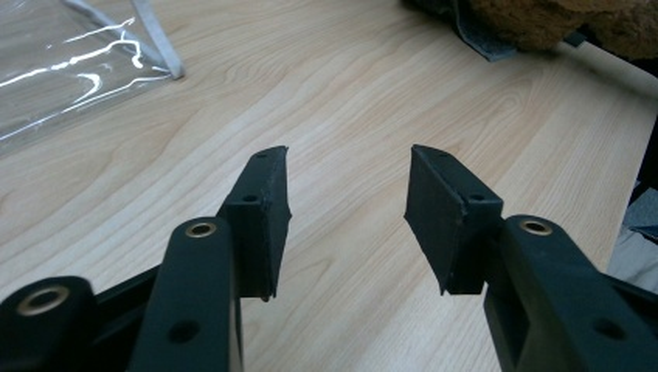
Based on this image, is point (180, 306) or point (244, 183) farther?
point (244, 183)

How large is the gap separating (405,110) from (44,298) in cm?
25.4

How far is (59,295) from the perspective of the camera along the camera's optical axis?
0.057 meters

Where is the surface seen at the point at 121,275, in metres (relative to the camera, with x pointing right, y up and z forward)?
(-0.096, -0.041, 0.155)

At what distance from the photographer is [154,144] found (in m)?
0.203

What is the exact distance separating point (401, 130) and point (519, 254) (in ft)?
0.643

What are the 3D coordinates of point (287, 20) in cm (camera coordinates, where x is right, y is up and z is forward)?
(-4.0, 15.8, 32.0)

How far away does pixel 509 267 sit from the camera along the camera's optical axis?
0.231 feet

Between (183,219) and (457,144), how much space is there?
7.81 inches

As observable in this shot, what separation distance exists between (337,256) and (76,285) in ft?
0.439

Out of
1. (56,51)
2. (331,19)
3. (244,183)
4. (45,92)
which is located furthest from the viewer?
(331,19)

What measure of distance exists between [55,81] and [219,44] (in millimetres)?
117

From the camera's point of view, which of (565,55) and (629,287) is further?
(565,55)

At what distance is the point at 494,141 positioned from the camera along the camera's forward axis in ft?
0.881

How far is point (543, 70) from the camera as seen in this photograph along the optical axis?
1.193ft

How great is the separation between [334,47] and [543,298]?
0.964 feet

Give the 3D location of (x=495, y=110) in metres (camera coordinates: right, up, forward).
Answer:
(0.147, 0.067, 0.296)

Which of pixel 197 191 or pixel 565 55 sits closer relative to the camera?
pixel 197 191

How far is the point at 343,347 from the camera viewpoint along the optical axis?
6.07 inches

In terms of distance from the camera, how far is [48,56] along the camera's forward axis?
0.757 feet

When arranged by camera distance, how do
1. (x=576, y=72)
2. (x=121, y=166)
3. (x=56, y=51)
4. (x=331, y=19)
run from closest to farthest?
(x=121, y=166) → (x=56, y=51) → (x=331, y=19) → (x=576, y=72)

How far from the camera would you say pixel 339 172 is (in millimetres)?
218

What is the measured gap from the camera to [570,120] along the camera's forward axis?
311 mm
